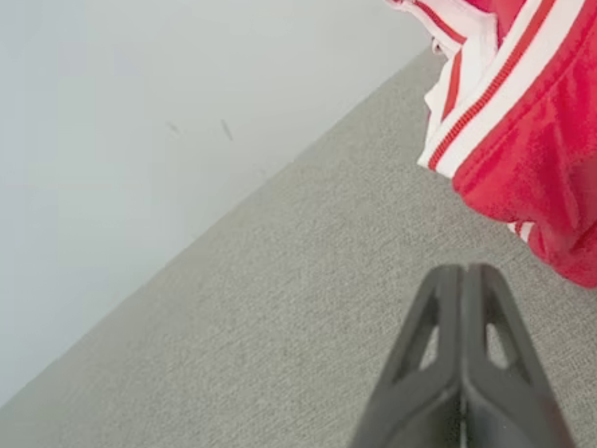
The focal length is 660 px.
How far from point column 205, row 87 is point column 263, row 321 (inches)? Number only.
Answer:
14
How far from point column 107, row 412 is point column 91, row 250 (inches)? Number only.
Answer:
13
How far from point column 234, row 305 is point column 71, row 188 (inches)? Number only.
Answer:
15
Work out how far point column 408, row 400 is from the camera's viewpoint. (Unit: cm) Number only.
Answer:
8
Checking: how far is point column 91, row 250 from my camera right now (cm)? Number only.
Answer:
74
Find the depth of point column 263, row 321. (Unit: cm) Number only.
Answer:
34
